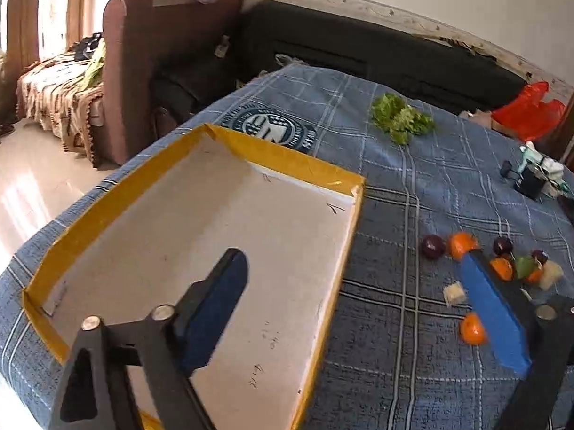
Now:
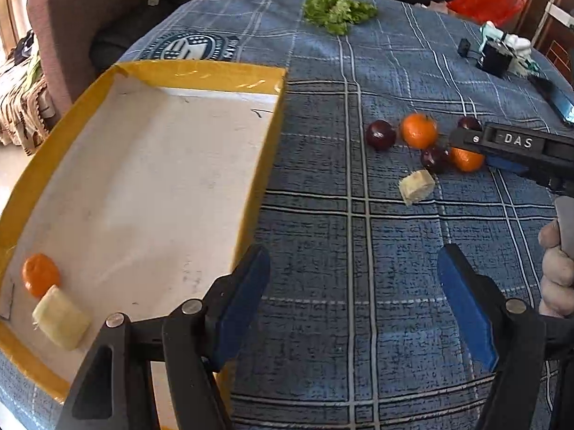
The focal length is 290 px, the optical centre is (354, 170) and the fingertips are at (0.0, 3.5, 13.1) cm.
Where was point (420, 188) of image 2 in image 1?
[461, 295]
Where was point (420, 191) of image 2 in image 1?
[460, 297]
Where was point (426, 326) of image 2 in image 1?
[451, 399]
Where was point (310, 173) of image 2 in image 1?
[373, 269]
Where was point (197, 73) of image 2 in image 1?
[284, 159]
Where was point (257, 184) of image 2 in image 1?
[341, 276]
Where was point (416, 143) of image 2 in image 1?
[459, 257]
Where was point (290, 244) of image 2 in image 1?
[354, 324]
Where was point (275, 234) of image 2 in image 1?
[343, 314]
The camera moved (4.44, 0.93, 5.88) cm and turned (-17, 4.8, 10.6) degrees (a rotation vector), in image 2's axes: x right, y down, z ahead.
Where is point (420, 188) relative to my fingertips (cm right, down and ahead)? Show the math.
Same point in image 1: (461, 295)
Lens distortion: too large to triangulate
Estimated depth ≈ 22.6 cm
Right of the camera ≈ 5.3 cm
Down from the camera ≈ 1.4 cm
From the fingertips = (right, down, depth) - fingertips = (5.3, 1.4, 22.6) - (0.0, 3.5, 13.1) = (5.3, -2.1, 9.5) cm
Would closing now pinch that exact spot? no
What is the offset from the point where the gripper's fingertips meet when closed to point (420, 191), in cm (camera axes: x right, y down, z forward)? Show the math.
Same point in image 1: (460, 297)
Lens distortion: too large to triangulate
Estimated depth ≈ 23.0 cm
Right of the camera ≈ 5.4 cm
Down from the camera ≈ 1.7 cm
From the fingertips = (right, down, depth) - fingertips = (5.4, 1.7, 23.0) - (0.0, 3.5, 13.1) = (5.4, -1.8, 9.9) cm
Would closing now pinch that exact spot? no
